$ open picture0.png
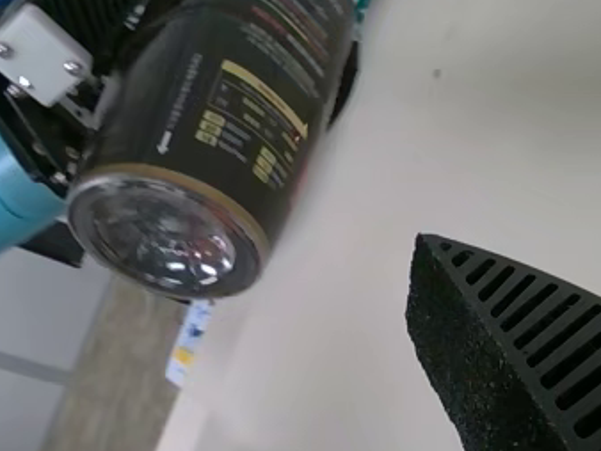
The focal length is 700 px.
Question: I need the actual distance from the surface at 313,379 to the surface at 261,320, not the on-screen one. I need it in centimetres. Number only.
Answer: 10.3

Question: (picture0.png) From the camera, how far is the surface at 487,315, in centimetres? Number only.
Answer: 9.4

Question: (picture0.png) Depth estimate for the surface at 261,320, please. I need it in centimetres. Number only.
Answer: 64.7

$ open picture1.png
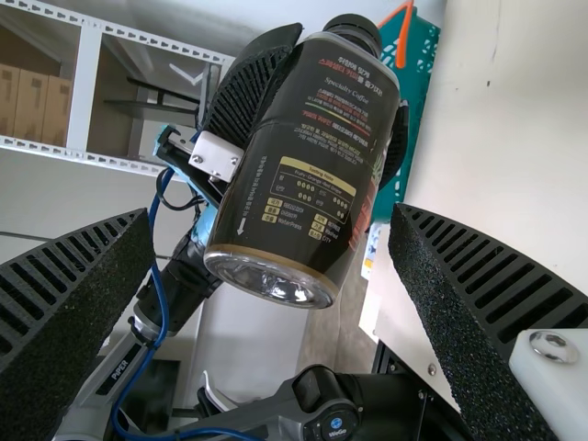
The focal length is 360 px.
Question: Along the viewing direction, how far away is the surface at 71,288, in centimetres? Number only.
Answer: 7.7

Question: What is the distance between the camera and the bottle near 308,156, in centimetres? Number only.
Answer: 13.6

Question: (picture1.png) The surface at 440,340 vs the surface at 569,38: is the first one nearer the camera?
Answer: yep

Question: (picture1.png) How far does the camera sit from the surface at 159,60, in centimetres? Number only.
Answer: 119.3

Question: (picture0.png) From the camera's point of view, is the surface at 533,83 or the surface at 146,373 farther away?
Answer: surface at 146,373

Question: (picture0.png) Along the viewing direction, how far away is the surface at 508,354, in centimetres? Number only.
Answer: 8.7

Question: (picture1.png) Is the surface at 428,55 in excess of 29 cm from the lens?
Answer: yep

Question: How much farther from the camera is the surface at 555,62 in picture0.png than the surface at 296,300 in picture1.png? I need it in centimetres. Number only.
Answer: 34.6

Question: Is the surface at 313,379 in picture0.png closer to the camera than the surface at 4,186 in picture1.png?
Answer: yep

